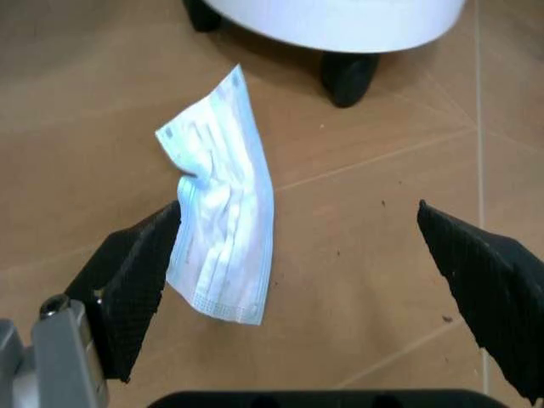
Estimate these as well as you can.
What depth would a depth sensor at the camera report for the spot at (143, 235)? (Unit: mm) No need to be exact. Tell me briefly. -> Roughly 90 millimetres.
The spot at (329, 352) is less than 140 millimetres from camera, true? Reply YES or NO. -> NO.
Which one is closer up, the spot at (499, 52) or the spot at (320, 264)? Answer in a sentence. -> That's the spot at (320, 264).
